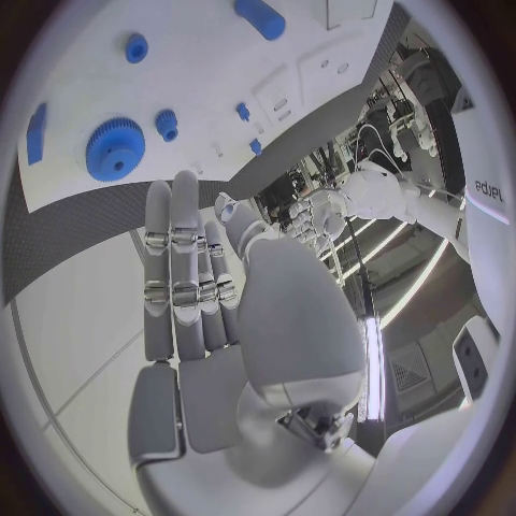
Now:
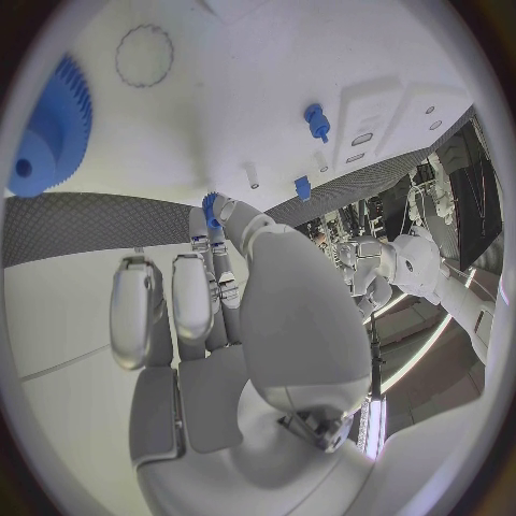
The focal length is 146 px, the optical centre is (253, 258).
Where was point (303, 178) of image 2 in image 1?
[255, 141]
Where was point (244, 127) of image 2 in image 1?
[207, 128]
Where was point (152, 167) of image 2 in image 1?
[164, 160]
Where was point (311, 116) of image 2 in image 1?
[239, 110]
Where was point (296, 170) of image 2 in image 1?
[245, 137]
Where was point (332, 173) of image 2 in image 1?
[275, 130]
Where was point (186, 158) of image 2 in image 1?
[181, 151]
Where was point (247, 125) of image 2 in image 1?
[208, 127]
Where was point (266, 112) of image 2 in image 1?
[215, 118]
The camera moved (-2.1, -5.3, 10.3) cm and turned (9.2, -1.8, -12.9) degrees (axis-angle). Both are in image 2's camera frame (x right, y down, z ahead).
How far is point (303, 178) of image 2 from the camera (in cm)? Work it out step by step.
Same point in image 1: (255, 141)
Lens distortion: too large to triangulate
Depth ≈ 17.7 cm
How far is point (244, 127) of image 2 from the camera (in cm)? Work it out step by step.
Same point in image 1: (207, 128)
Lens distortion: too large to triangulate
Depth ≈ 8.2 cm
